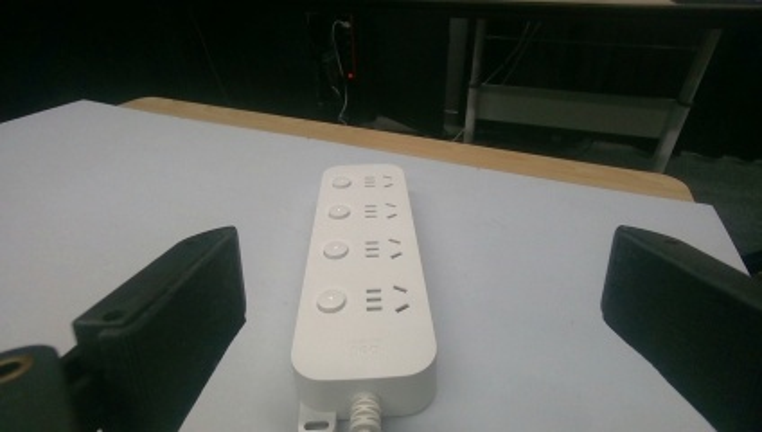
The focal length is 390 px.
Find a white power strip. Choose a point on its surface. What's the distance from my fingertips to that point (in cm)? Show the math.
Where the fingertips would meet: pixel (411, 238), depth ~ 11.2 cm
White power strip: pixel (363, 350), depth ~ 17.9 cm
Forward = object depth - fingertip depth = 17.9 - 11.2 = 6.7 cm
Right of the fingertips ~ -1.6 cm
Down from the fingertips ~ 5.5 cm
Straight-line distance = sqrt(forward**2 + right**2 + down**2) = sqrt(6.7**2 + (-1.6)**2 + 5.5**2) = 8.8 cm
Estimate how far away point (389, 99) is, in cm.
219.7
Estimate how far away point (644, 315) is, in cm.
8.2
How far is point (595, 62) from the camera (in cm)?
177.3
